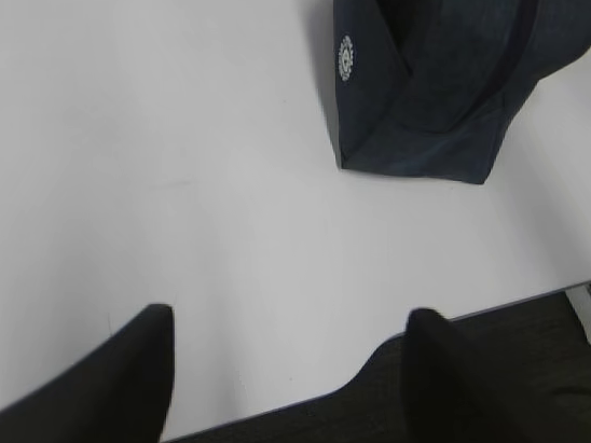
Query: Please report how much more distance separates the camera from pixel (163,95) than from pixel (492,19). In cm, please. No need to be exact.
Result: About 17 centimetres
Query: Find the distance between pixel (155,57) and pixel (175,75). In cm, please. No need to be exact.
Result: About 3 centimetres
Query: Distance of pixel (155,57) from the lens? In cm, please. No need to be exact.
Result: About 49 centimetres
